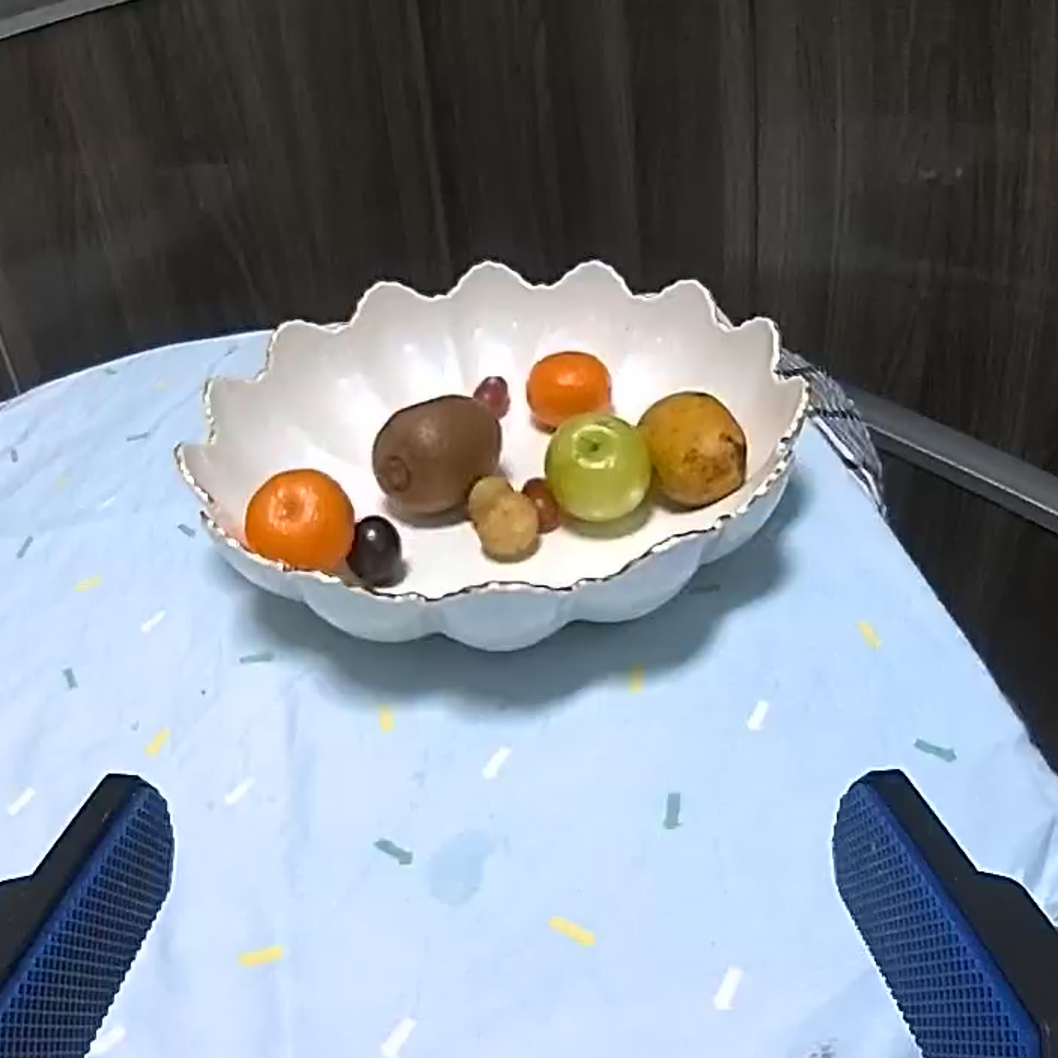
**Measure the width of the kiwi at (432, 447) from the image. Reply in plain English.**
About 2.4 in.

**the green apple at (601, 468), width
Reply in plain English.**
Around 1.8 in, I'd say.

